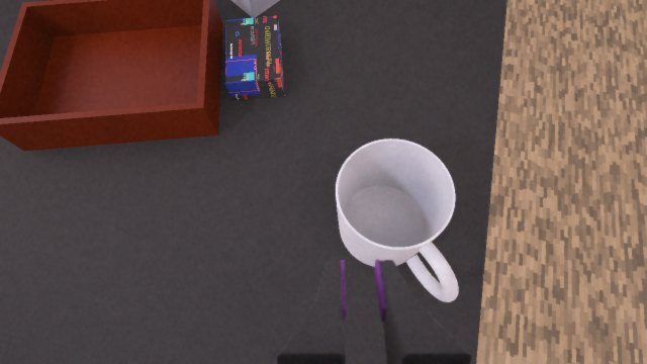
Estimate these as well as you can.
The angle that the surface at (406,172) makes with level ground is 88 deg.
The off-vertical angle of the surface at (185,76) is 90 deg.
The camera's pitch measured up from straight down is 23 deg.
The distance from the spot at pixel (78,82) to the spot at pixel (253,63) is 18.0 cm.
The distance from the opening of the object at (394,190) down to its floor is 7.3 cm.
